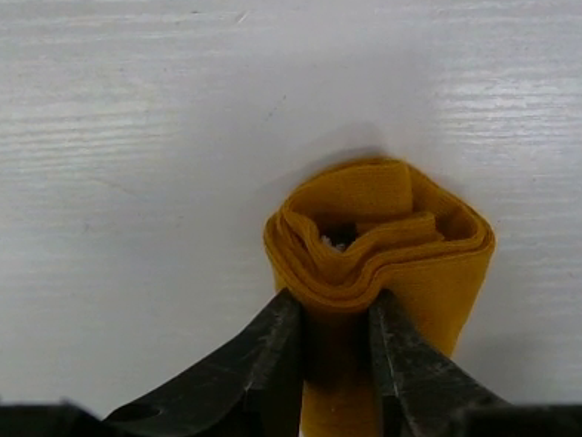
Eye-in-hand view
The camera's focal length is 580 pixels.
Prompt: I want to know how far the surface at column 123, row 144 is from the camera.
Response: Estimated at 15.7 centimeters.

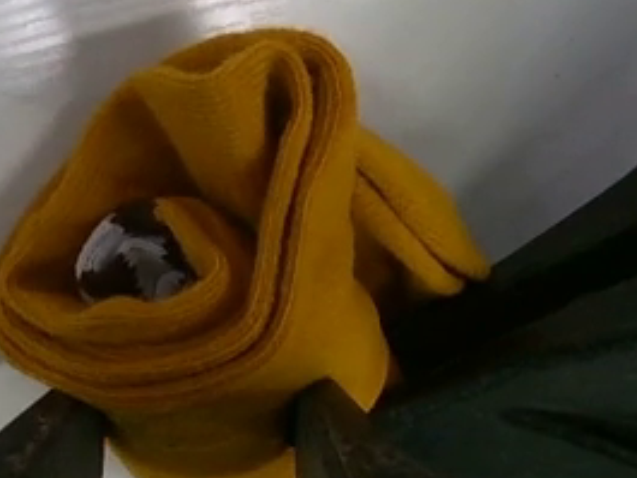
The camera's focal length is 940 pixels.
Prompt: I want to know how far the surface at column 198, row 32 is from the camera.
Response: Estimated at 14.7 centimeters.

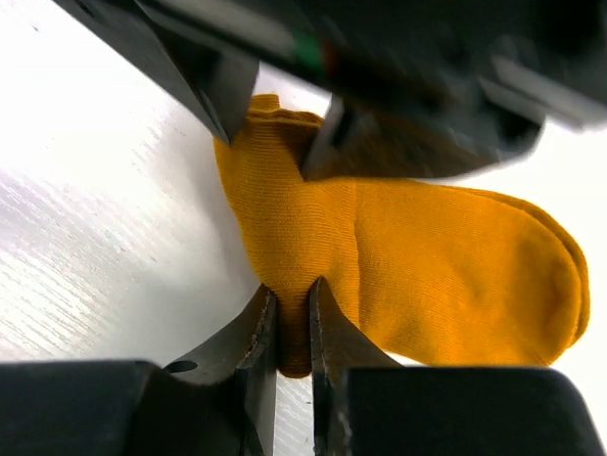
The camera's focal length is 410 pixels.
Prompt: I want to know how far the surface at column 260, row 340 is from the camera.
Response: Estimated at 9.0 centimeters.

